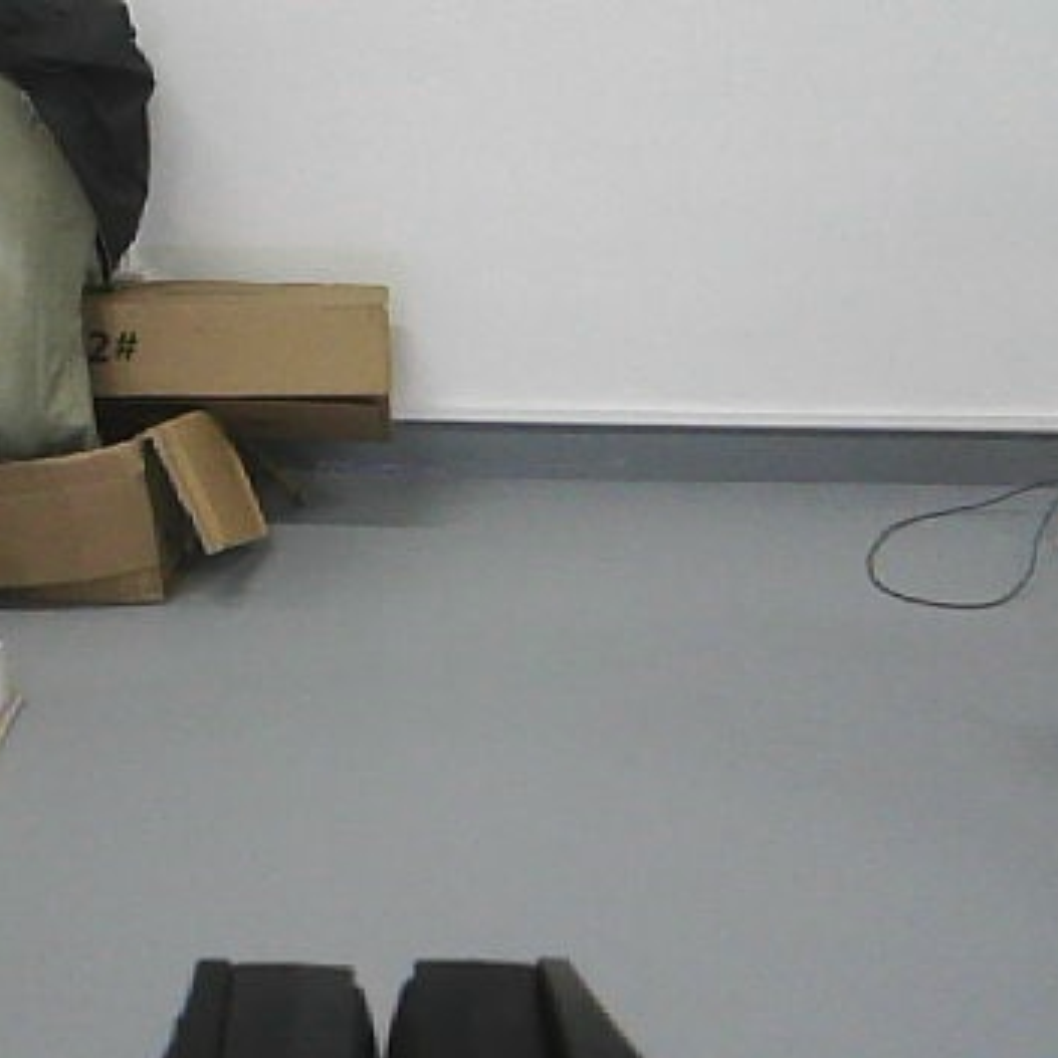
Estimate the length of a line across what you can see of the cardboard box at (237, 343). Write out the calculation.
True span ≈ 24.8 cm
Edge pixels: (235, 432), (239, 285)
Span in the image = √((239 - 235)² + (432 - 285)²) = 147 px
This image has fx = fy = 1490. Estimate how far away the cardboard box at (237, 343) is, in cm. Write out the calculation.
Distance from the camera = focal length · true span / span in the image = 1490 · 24.8 / 147 = 251.4 cm
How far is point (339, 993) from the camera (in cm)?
14.1
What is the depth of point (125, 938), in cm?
157.0
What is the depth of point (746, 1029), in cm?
145.0
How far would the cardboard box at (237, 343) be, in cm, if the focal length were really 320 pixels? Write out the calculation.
Distance from the camera = focal length · true span / span in the image = 320 · 24.8 / 147 = 54.0 cm
